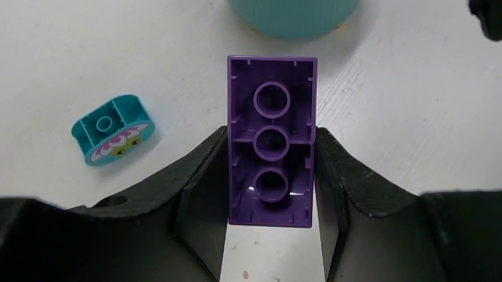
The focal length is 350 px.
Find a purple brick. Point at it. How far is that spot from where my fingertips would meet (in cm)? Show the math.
Where the fingertips would meet: pixel (272, 134), depth: about 14.9 cm
Purple brick: pixel (270, 90), depth: about 13.2 cm
Forward = object depth - fingertip depth = 13.2 - 14.9 = -1.7 cm
Right of the fingertips: about 0.0 cm
Down from the fingertips: about -1.8 cm
Straight-line distance = sqrt(forward^2 + right^2 + down^2) = sqrt((-1.7)^2 + 0.0^2 + (-1.8)^2) = 2.5 cm
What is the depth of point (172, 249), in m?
0.07
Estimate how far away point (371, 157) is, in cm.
30.9
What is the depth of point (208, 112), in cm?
33.5
